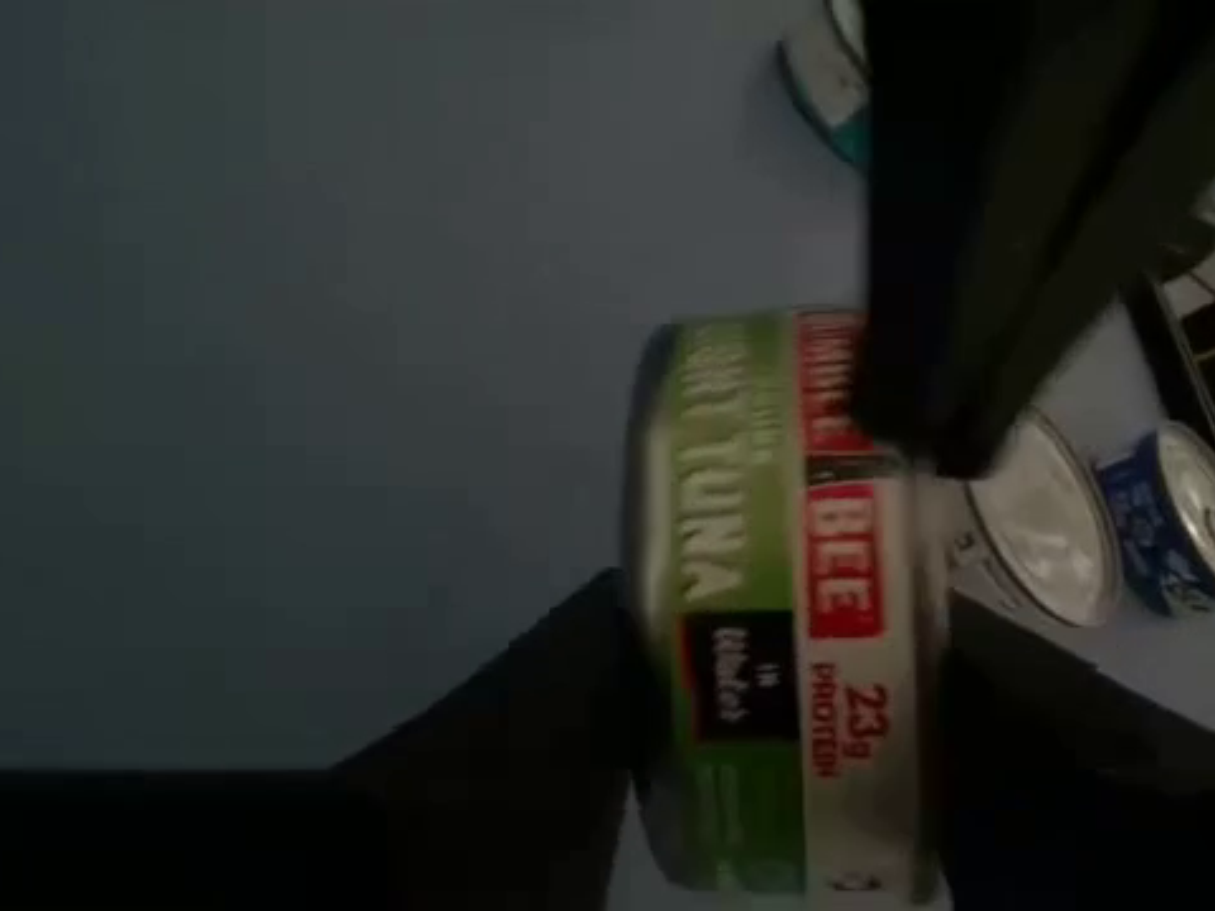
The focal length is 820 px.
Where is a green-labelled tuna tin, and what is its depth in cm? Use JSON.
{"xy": [780, 585], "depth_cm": 8.2}
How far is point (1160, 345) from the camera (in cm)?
49.7
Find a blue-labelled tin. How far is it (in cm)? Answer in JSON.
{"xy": [1185, 522], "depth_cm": 33.8}
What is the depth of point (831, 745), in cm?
8.3
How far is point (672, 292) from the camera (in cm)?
25.1
